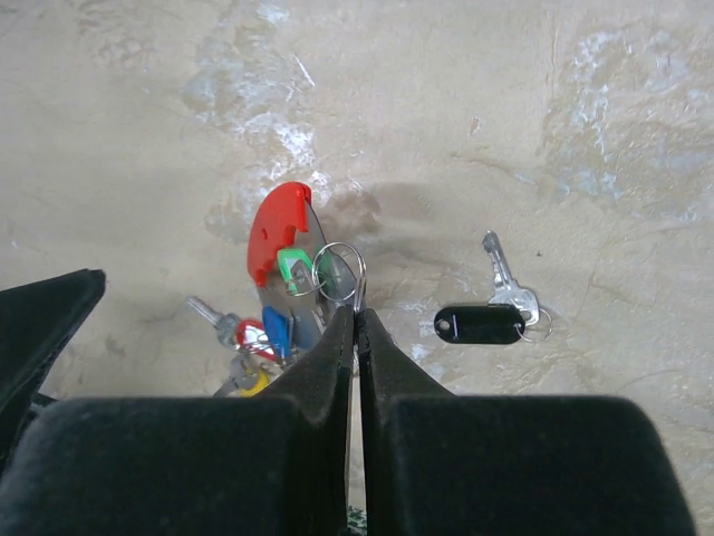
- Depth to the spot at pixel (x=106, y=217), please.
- about 0.334 m
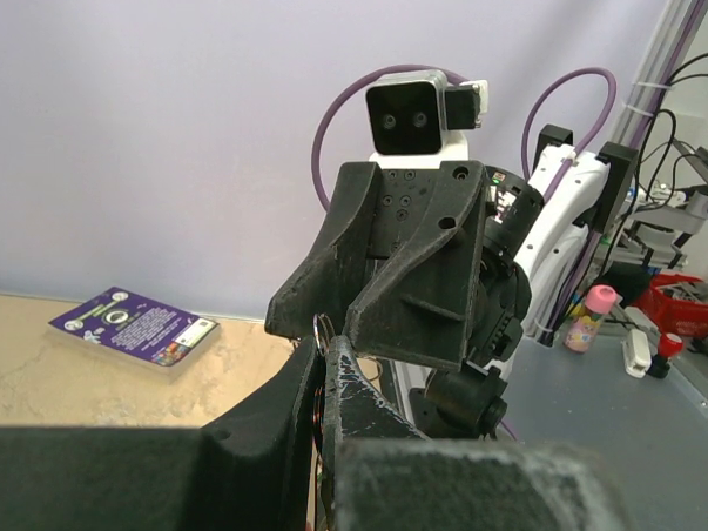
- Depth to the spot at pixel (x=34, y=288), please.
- about 0.763 m
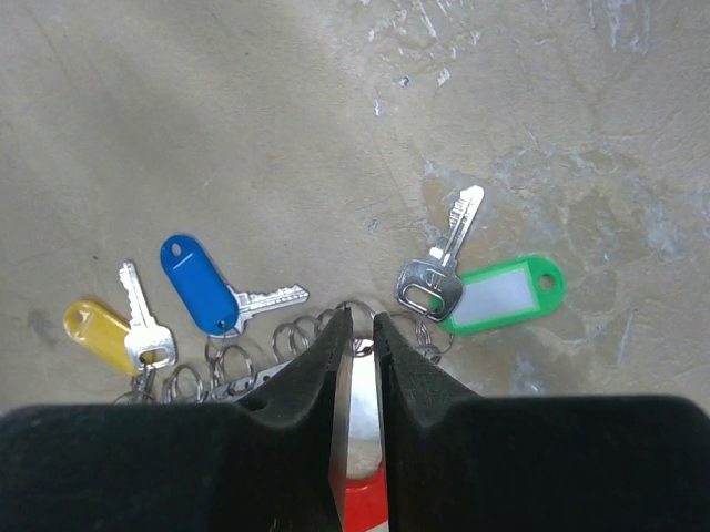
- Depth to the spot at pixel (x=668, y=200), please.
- about 0.144 m
